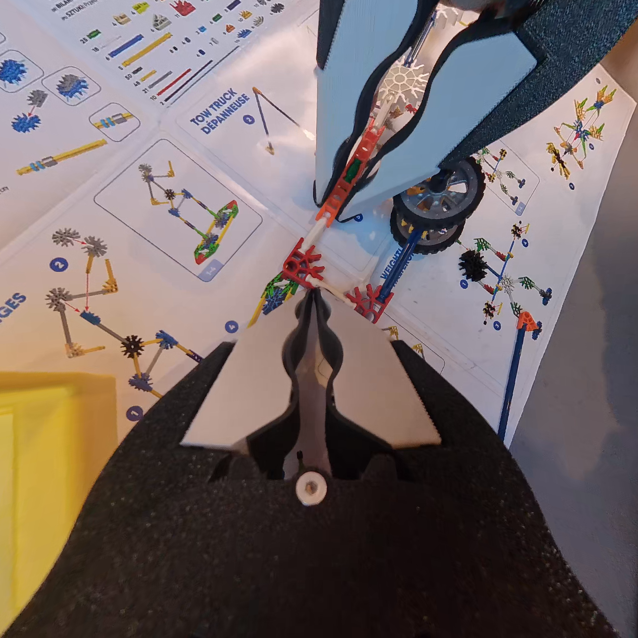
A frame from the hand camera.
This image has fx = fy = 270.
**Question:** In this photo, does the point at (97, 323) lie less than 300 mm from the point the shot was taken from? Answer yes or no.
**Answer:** yes

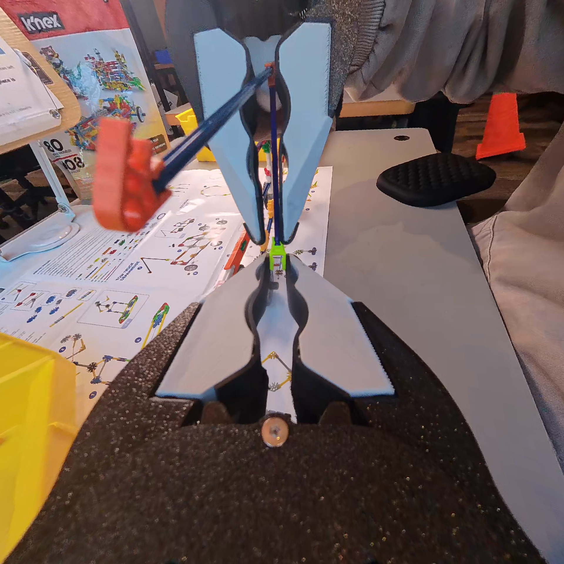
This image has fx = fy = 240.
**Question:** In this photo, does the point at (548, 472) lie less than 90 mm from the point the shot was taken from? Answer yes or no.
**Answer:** no

